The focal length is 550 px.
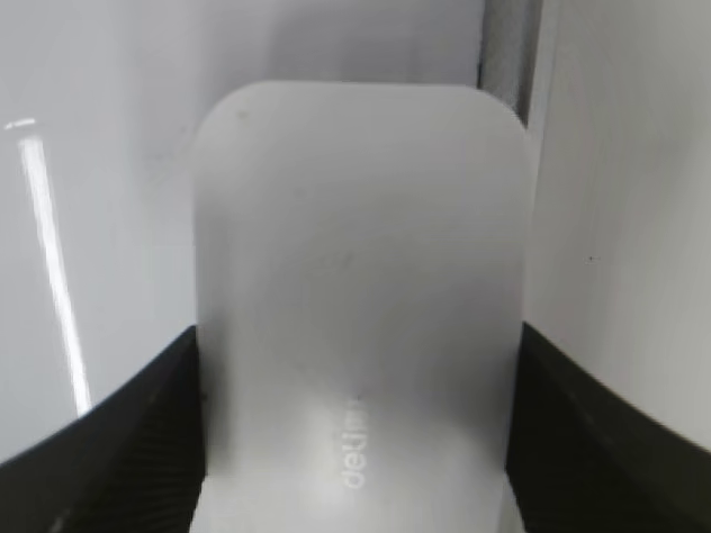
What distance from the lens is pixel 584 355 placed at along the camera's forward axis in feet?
0.578

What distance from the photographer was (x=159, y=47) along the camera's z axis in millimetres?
150

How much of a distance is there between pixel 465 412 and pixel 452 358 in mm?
11

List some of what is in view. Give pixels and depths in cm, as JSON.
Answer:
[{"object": "eraser", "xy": [358, 300], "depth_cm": 10.1}]

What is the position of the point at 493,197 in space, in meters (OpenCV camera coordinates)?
(0.024, -0.012, 0.097)

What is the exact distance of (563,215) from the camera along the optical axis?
6.37 inches

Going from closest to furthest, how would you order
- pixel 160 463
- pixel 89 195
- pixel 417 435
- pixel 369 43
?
pixel 160 463
pixel 417 435
pixel 369 43
pixel 89 195

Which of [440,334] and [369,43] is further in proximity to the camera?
[369,43]

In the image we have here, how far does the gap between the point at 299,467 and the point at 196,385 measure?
2.6 cm

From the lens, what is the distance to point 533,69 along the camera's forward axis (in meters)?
0.146

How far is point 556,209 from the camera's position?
161 millimetres

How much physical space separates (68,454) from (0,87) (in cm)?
12.8

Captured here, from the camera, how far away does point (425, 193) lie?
3.80 inches

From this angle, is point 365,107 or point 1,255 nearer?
point 365,107

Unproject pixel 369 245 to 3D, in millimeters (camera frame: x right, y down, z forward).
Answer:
(3, -4, 99)

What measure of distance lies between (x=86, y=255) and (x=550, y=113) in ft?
0.472

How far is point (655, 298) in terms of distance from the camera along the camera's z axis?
168mm

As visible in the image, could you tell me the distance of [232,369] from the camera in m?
0.105
